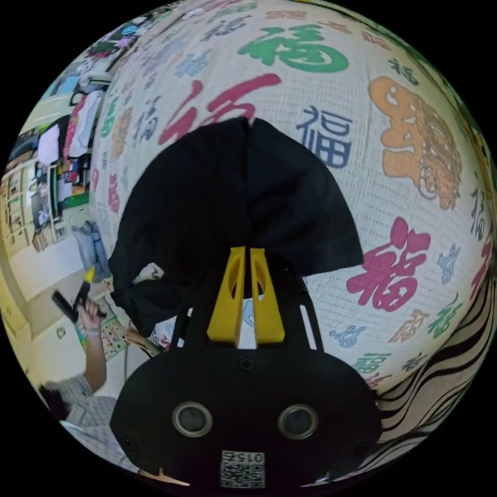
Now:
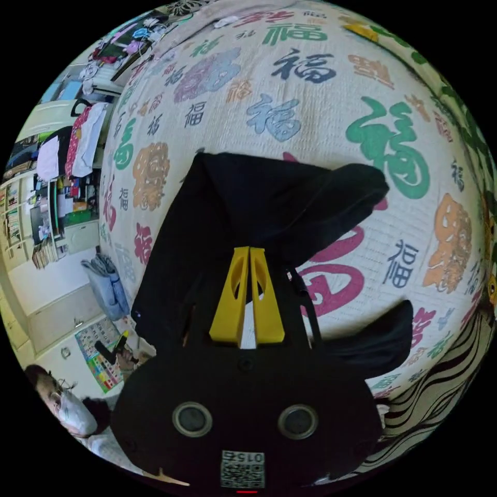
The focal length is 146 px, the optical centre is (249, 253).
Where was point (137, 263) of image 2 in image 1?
[110, 213]
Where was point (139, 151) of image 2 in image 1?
[117, 120]
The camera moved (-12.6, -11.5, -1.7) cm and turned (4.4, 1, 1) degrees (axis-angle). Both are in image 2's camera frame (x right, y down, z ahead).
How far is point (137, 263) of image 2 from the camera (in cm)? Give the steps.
In image 1: (110, 213)
Lens distortion: too large to triangulate
Depth: about 33.1 cm
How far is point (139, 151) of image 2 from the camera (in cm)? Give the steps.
In image 1: (117, 120)
Lens distortion: too large to triangulate
Depth: about 22.9 cm
